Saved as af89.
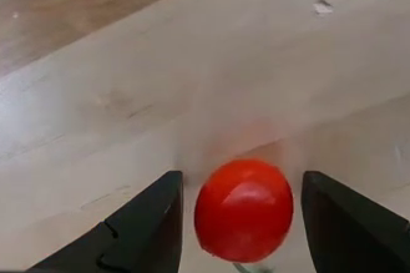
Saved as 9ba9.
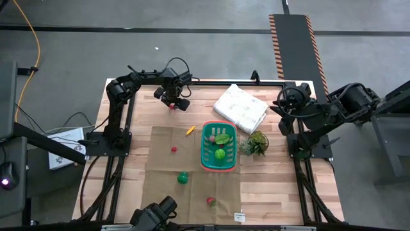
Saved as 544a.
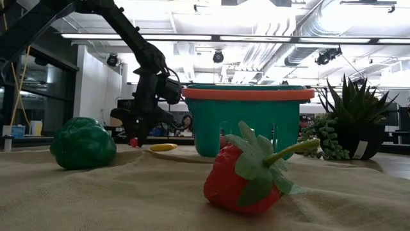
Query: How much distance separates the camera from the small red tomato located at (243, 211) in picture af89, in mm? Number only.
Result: 95
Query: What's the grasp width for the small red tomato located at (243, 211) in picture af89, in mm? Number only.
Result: 24
